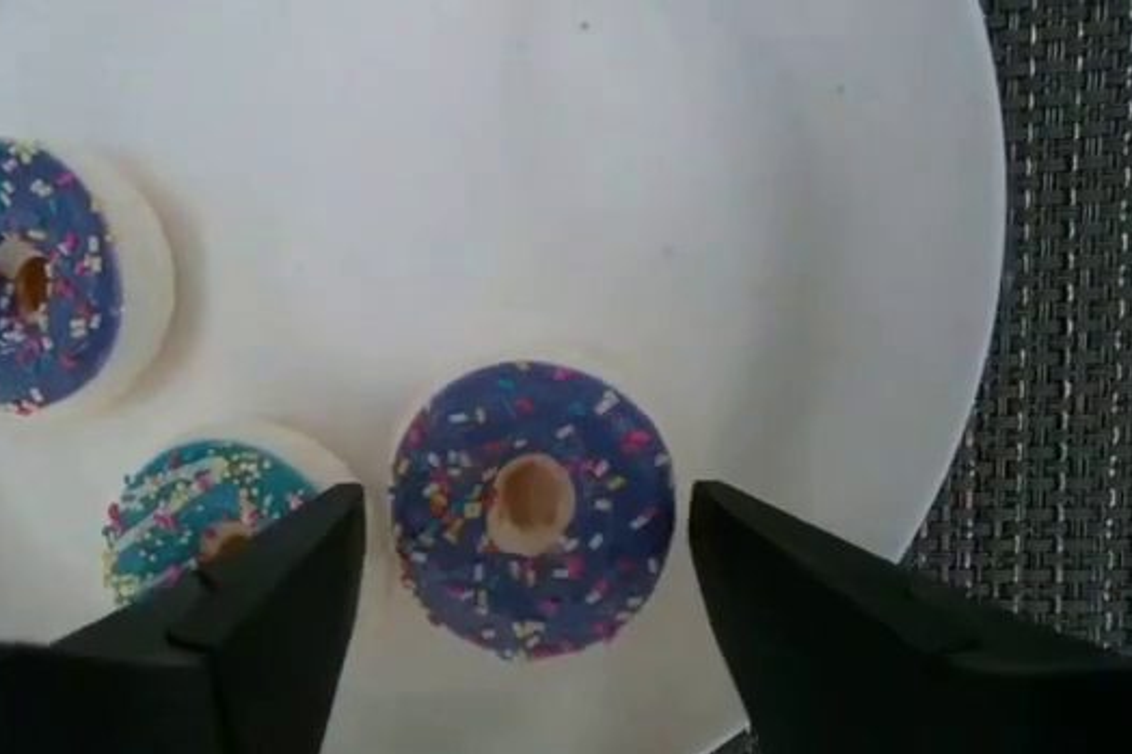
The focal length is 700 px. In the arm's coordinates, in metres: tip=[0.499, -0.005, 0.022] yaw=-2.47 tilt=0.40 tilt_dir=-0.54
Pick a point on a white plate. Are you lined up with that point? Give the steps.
White plate: pixel (664, 184)
Where the gripper would land: (534, 518)
Error right in the image ≈ 0.022 m
Error up in the image ≈ 0.054 m
Image right, in the arm's axes = (cos(yaw), sin(yaw)) = (cos(-2.47), sin(-2.47)) = (-0.783, -0.622)
Image up, in the arm's axes = (-sin(yaw), cos(yaw)) = (0.622, -0.783)
Move = error right × image right + error up × image up = 0.022 × (-0.783, -0.622) + 0.054 × (0.622, -0.783) = (0.016, -0.056) m
Target = tip + move = (0.499, -0.005) + (0.016, -0.056) = (0.515, -0.061) m
Distance to move = √(0.016² + (-0.056)²) = 0.058 m
Lined up (within 0.02 m)? 0.058 ≥ 0.02, so no
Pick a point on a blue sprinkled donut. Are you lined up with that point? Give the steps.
Blue sprinkled donut: pixel (534, 603)
Where the gripper would land: (534, 518)
Error right in the image ≈ -0.001 m
Error up in the image ≈ -0.014 m
Image right, in the arm's axes = (cos(yaw), sin(yaw)) = (cos(-2.47), sin(-2.47)) = (-0.783, -0.622)
Image up, in the arm's axes = (-sin(yaw), cos(yaw)) = (0.622, -0.783)
Move = error right × image right + error up × image up = -0.001 × (-0.783, -0.622) + (-0.014) × (0.622, -0.783) = (-0.008, 0.012) m
Target = tip + move = (0.499, -0.005) + (-0.008, 0.012) = (0.491, 0.007) m
Distance to move = √((-0.008)² + 0.012²) = 0.014 m
Lined up (within 0.02 m)? 0.014 < 0.02, so yes
